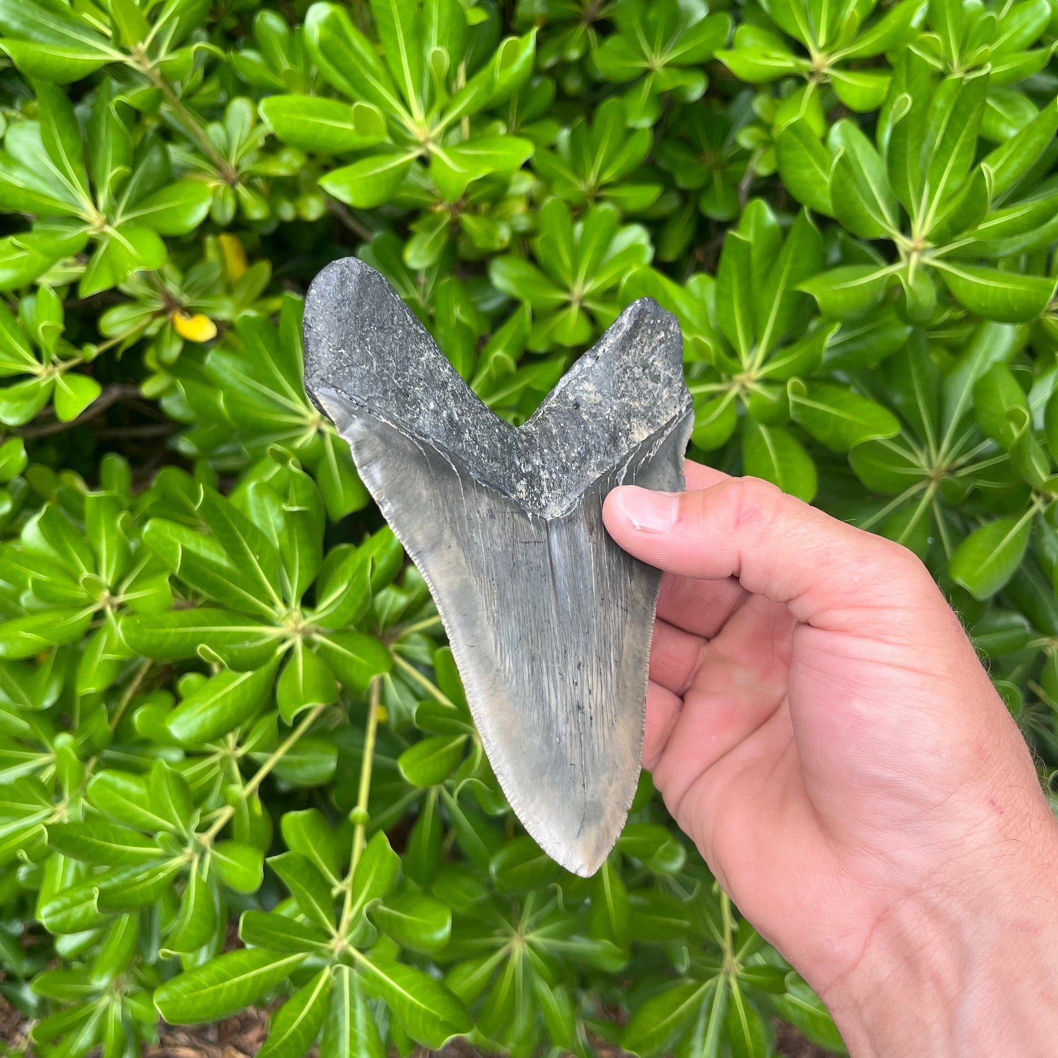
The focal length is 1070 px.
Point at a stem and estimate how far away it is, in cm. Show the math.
Location: (363, 797)
Edge pixels: (344, 934), (378, 678)
Span in pixels = sqrt((378 - 344)^2 + (934 - 678)^2) = 258 px
True span ≈ 8.5 cm
Distance from the camera = focal length * true span / span in pixels = 1070 * 8.5 / 258 = 35.3 cm
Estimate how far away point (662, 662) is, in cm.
36.4
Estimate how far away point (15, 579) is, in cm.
34.4
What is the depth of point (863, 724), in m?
0.288
